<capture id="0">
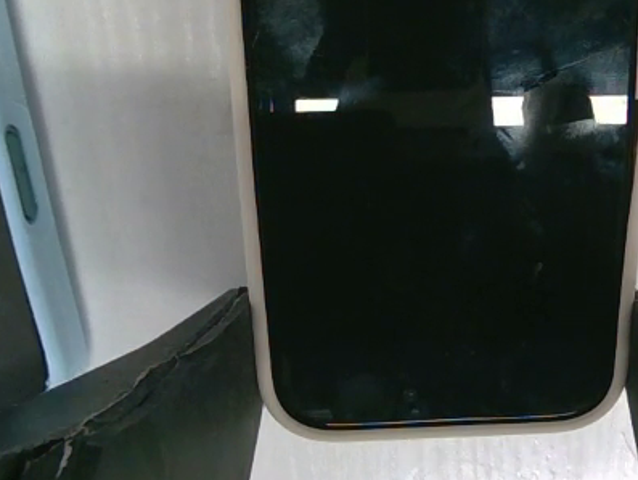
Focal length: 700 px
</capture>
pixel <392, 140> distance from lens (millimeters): 117
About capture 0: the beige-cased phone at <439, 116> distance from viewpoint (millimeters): 114
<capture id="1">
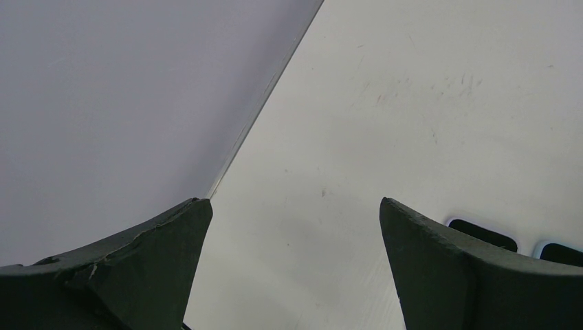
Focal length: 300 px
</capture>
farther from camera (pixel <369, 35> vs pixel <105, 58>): pixel <369, 35>
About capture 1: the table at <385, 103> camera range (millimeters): 426
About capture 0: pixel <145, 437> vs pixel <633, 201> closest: pixel <145, 437>
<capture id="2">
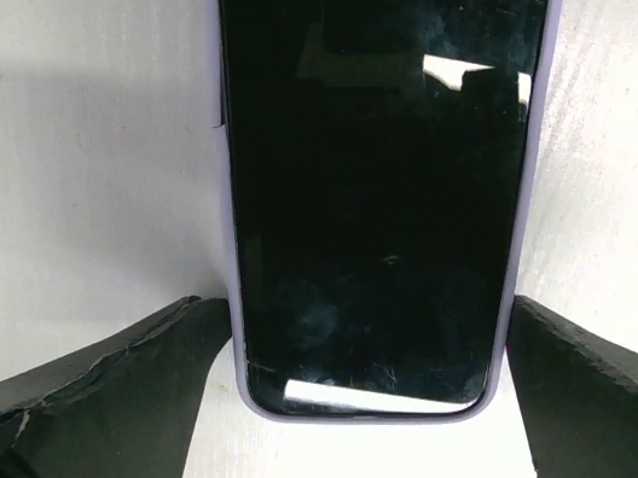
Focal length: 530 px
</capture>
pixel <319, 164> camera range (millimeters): 119
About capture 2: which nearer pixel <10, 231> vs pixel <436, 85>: pixel <436, 85>
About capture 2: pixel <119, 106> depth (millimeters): 133
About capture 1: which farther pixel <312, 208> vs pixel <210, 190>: pixel <210, 190>
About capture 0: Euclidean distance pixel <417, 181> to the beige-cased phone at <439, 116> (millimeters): 12
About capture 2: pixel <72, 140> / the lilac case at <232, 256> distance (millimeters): 51
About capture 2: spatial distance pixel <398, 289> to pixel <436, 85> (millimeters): 50
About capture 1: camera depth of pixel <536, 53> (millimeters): 379
